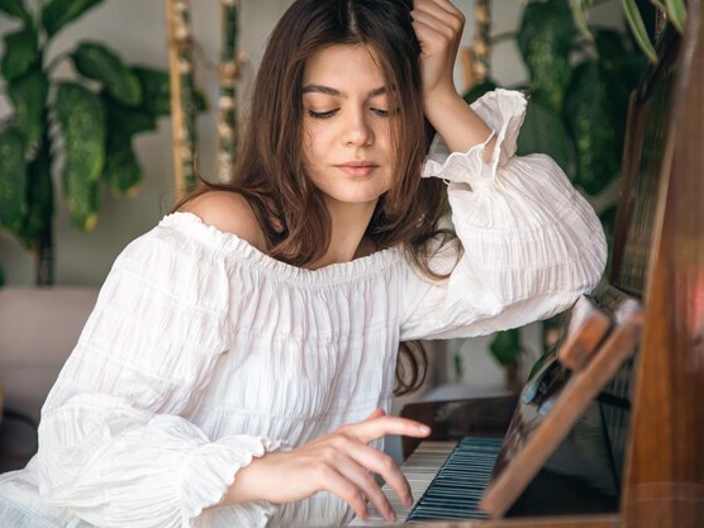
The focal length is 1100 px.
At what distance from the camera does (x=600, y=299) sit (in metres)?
1.70

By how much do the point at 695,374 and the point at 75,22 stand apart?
445 cm

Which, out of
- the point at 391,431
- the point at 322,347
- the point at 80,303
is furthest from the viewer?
the point at 80,303

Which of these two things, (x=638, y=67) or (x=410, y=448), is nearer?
(x=410, y=448)

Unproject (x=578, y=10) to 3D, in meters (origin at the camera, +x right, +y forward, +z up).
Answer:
(0.24, 1.15, 0.26)

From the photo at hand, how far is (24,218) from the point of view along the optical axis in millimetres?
4424

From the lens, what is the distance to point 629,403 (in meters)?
1.54

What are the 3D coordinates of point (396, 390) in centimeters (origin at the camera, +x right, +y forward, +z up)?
(9, 223, -26)

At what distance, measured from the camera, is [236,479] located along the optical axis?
1275 mm

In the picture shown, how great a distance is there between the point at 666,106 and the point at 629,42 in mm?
3314

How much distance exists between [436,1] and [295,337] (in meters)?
0.59

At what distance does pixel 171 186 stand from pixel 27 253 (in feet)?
2.43

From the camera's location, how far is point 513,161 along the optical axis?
1.81m

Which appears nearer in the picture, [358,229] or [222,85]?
[358,229]

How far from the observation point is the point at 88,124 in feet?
14.0

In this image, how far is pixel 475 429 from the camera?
6.89 feet

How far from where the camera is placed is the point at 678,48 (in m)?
1.39

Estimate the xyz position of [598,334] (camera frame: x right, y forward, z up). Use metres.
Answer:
(0.21, 0.94, -0.06)

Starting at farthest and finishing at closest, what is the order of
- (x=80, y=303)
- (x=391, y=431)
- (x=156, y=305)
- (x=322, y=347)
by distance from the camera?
(x=80, y=303) > (x=322, y=347) > (x=156, y=305) > (x=391, y=431)

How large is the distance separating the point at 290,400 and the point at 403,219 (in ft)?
1.46

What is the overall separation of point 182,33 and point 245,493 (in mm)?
3454

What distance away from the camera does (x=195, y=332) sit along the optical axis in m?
1.54

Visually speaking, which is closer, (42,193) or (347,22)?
(347,22)
